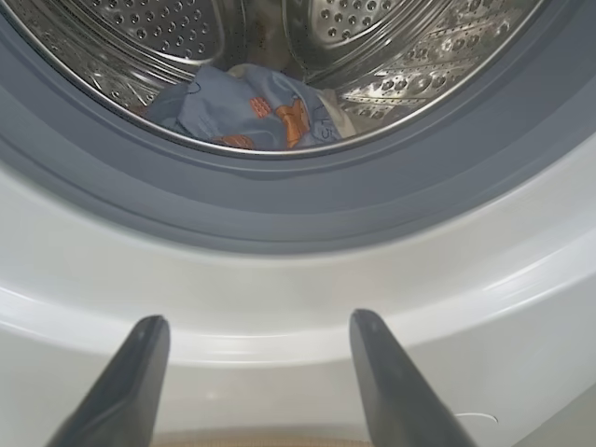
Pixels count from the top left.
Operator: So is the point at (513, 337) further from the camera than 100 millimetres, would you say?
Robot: Yes
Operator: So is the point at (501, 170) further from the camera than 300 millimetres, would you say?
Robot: No
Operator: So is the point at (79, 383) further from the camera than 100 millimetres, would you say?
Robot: Yes
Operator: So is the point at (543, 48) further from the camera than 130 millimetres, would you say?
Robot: Yes
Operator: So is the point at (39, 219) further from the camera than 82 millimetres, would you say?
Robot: Yes
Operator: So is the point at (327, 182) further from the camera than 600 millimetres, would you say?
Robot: No
